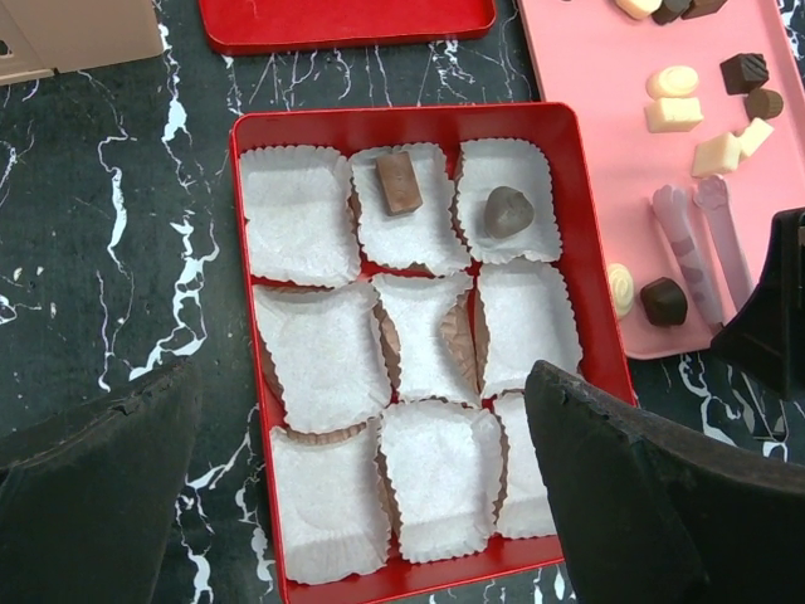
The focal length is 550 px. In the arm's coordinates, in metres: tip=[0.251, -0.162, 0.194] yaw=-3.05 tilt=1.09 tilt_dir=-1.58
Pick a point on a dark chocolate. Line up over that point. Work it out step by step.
Dark chocolate: pixel (762, 103)
Going straight down, the gripper lands at: (308, 397)
Error right in the picture ≈ 0.333 m
Error up in the picture ≈ 0.222 m
Picture right, in the arm's axes = (cos(yaw), sin(yaw)) = (cos(-3.05), sin(-3.05)) = (-0.996, -0.091)
Picture up, in the arm's axes = (-sin(yaw), cos(yaw)) = (0.091, -0.996)
Move = error right × picture right + error up × picture up = 0.333 × (-0.996, -0.091) + 0.222 × (0.091, -0.996) = (-0.311, -0.251) m
Target = tip + move = (0.251, -0.162) + (-0.311, -0.251) = (-0.060, -0.413) m
Length of the move = √((-0.311)² + (-0.251)²) = 0.400 m
Lined up already (within 0.02 m)? 0.400 ≥ 0.02, so no
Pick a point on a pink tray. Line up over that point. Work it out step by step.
Pink tray: pixel (600, 50)
Going straight down, the gripper lands at: (308, 397)
Error right in the picture ≈ 0.207 m
Error up in the picture ≈ 0.255 m
Picture right, in the arm's axes = (cos(yaw), sin(yaw)) = (cos(-3.05), sin(-3.05)) = (-0.996, -0.091)
Picture up, in the arm's axes = (-sin(yaw), cos(yaw)) = (0.091, -0.996)
Move = error right × picture right + error up × picture up = 0.207 × (-0.996, -0.091) + 0.255 × (0.091, -0.996) = (-0.183, -0.273) m
Target = tip + move = (0.251, -0.162) + (-0.183, -0.273) = (0.068, -0.435) m
Length of the move = √((-0.183)² + (-0.273)²) = 0.329 m
Lined up already (within 0.02 m)? 0.329 ≥ 0.02, so no
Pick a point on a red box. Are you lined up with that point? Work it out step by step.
Red box: pixel (351, 131)
Going straight down, the gripper lands at: (308, 397)
Error right in the picture ≈ 0.018 m
Error up in the picture ≈ 0.151 m
Picture right, in the arm's axes = (cos(yaw), sin(yaw)) = (cos(-3.05), sin(-3.05)) = (-0.996, -0.091)
Picture up, in the arm's axes = (-sin(yaw), cos(yaw)) = (0.091, -0.996)
Move = error right × picture right + error up × picture up = 0.018 × (-0.996, -0.091) + 0.151 × (0.091, -0.996) = (-0.004, -0.152) m
Target = tip + move = (0.251, -0.162) + (-0.004, -0.152) = (0.247, -0.314) m
Length of the move = √((-0.004)² + (-0.152)²) = 0.152 m
Lined up (within 0.02 m)? 0.152 ≥ 0.02, so no
